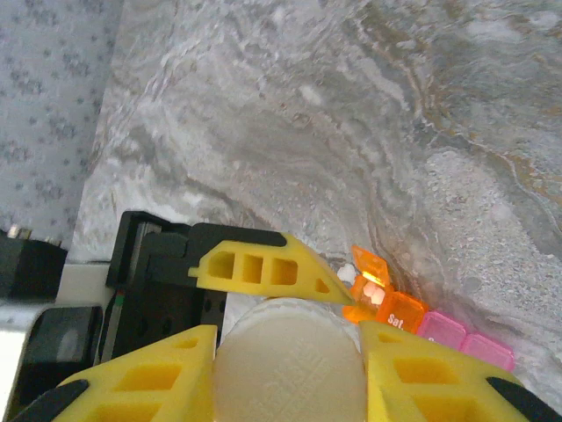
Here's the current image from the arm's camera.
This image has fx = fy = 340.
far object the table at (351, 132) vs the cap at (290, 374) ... table
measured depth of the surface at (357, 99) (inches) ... 12.3
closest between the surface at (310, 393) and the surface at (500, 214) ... surface at (310, 393)
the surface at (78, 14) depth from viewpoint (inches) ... 23.4
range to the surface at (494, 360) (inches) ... 8.5
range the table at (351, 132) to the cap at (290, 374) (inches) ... 10.5
